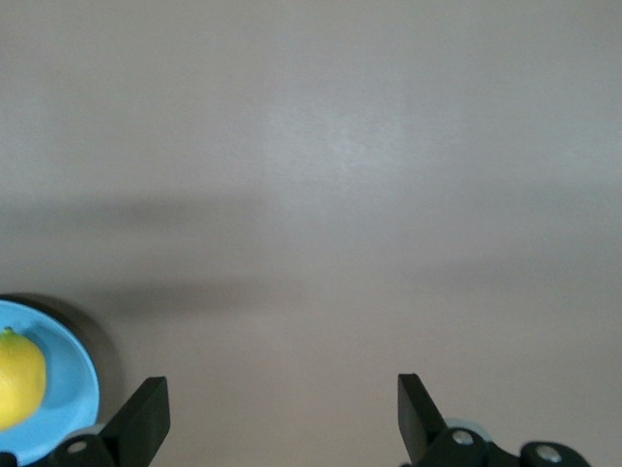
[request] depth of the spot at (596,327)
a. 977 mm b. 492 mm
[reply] b
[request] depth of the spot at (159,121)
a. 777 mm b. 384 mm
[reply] b
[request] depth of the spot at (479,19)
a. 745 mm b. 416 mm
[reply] b
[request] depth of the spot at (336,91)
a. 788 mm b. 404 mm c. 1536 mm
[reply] b
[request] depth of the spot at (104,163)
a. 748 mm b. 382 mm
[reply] b
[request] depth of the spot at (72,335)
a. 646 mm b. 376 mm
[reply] b
